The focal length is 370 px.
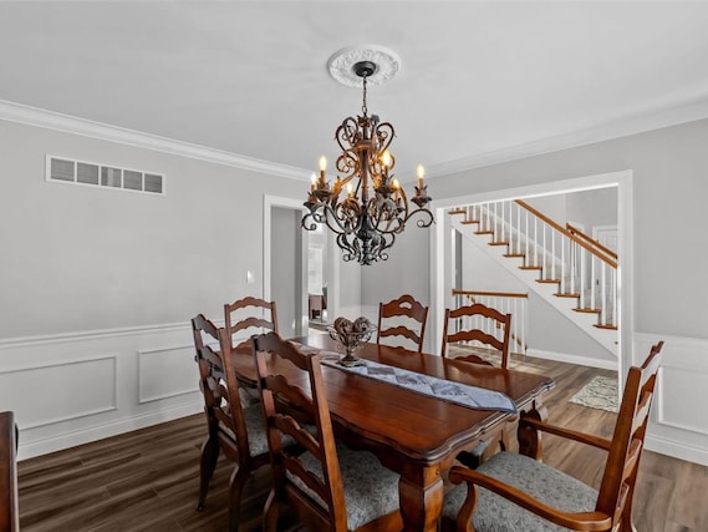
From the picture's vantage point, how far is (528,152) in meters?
3.48

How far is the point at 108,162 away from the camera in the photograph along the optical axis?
3.06 m

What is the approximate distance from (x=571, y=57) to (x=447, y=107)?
31.2 inches

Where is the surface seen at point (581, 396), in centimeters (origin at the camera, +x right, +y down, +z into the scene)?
(241, 139, 402)

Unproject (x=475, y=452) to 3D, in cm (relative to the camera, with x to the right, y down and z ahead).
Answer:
(62, 95, 191)

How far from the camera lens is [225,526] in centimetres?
196

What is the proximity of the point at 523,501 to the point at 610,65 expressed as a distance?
2307 mm

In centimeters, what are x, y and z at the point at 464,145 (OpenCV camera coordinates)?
(102, -111, 347)

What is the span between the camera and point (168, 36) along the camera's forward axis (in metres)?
1.84

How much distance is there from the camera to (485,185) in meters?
3.82

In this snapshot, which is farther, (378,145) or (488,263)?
(488,263)

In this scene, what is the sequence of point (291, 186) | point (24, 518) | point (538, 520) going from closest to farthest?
point (538, 520) < point (24, 518) < point (291, 186)

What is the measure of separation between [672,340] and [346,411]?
2687mm

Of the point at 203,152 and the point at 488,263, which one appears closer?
the point at 203,152

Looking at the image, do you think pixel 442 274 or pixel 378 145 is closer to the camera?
pixel 378 145

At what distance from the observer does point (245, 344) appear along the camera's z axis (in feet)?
9.06

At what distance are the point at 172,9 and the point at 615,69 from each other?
2.38 m

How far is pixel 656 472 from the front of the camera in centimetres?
256

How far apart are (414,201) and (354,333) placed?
0.81 metres

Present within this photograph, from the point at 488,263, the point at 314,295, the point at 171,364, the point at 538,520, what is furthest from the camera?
the point at 314,295

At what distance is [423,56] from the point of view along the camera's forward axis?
2.01 meters

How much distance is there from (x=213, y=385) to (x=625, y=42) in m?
2.75

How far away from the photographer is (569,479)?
60.0 inches
